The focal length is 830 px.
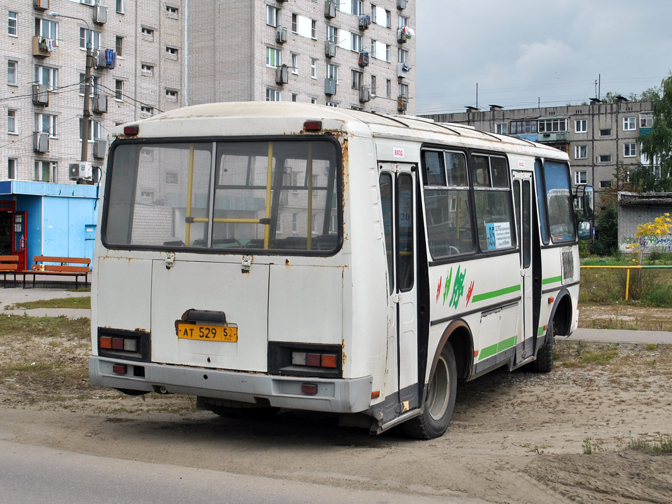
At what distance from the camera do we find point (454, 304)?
755 centimetres

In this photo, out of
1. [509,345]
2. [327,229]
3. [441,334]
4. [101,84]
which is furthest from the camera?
[101,84]

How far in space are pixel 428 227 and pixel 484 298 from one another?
1522mm

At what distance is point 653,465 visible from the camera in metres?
5.53

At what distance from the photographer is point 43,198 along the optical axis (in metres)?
34.7

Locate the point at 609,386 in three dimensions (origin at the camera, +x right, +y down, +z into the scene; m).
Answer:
(3.32, 1.63, 10.01)

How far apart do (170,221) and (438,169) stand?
2.48 metres

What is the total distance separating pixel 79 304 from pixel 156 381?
477 inches

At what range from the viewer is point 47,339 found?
43.3 ft

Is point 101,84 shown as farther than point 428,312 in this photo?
Yes

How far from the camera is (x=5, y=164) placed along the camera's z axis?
4289 centimetres

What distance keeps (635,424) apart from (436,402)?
2010 mm

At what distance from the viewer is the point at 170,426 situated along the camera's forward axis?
7697 mm

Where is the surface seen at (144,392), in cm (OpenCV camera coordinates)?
(-158, 116, 682)

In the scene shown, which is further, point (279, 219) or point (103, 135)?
point (103, 135)

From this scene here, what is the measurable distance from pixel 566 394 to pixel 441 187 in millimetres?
3589

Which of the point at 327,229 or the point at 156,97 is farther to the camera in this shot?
the point at 156,97

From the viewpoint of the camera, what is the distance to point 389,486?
18.0 ft

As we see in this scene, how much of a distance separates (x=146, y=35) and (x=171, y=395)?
45.2m

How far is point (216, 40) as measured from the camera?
52.7 meters

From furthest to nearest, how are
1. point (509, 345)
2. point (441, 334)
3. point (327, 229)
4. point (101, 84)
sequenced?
1. point (101, 84)
2. point (509, 345)
3. point (441, 334)
4. point (327, 229)

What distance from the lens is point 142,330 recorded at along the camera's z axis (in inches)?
264

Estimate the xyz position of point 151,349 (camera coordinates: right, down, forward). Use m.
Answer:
(-1.49, 0.78, 6.66)
